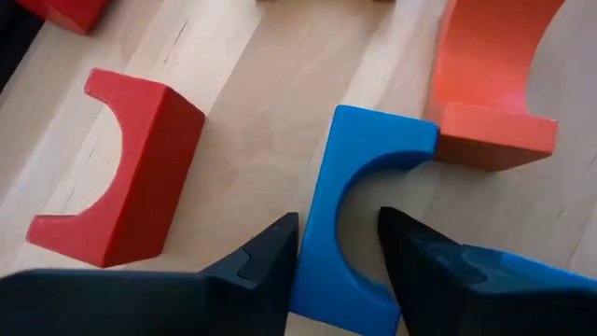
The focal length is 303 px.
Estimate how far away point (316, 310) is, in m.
0.082
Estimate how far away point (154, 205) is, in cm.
10.5
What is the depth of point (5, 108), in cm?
13.8
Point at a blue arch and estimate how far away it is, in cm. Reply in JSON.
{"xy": [322, 211], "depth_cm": 8.5}
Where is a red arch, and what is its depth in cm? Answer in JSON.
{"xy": [122, 177], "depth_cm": 9.3}
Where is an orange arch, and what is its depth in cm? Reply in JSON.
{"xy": [490, 89], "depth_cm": 9.6}
